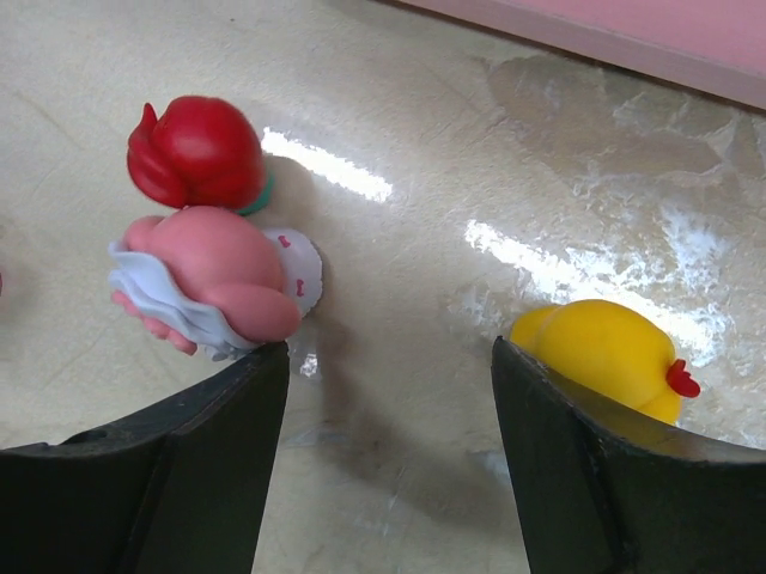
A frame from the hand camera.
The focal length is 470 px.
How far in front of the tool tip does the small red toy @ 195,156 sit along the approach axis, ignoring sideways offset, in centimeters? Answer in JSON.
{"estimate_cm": 3.2}
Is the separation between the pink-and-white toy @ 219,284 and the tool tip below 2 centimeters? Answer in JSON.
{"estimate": false}
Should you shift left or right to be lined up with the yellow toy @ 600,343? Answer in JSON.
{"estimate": "right"}
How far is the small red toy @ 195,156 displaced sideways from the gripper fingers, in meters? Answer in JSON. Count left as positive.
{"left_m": 0.054}
